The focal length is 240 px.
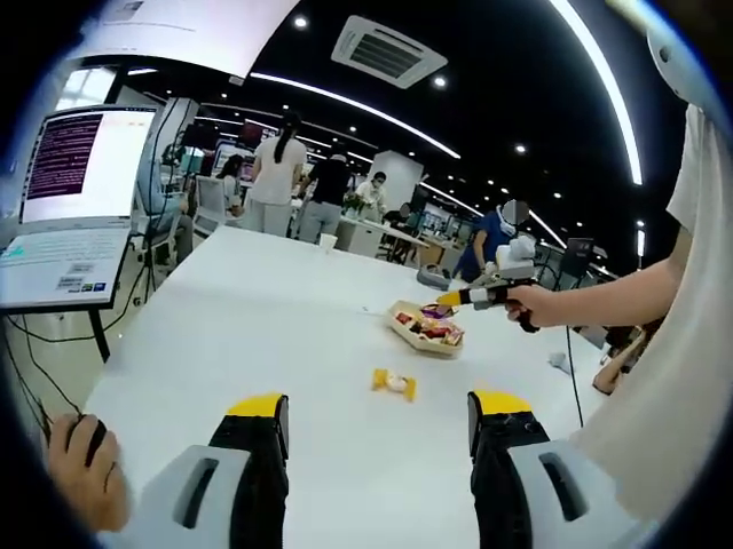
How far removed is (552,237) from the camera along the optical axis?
4708 mm

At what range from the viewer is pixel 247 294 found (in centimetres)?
47.0

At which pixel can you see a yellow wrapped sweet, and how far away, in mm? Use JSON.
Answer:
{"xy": [393, 382], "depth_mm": 351}

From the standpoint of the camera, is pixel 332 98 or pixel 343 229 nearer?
pixel 343 229

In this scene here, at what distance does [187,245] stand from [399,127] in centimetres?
451.2

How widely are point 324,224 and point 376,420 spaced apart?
7.585 ft

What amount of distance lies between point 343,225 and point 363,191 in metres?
1.234

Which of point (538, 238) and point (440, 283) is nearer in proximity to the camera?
point (440, 283)

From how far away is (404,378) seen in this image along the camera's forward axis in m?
0.368

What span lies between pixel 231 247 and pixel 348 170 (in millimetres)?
1880

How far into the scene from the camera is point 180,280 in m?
0.399

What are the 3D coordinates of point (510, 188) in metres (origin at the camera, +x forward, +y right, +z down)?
(4.563, 3.080, -2.122)

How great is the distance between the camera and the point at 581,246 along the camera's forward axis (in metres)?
1.576

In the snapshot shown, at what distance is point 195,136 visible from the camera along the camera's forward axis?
7.488 feet

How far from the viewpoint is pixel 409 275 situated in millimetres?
1152

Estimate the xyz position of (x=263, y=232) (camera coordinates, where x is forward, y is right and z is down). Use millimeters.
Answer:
(1816, -902, -403)

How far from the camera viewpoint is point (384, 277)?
3.157ft

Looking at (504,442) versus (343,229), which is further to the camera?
(343,229)
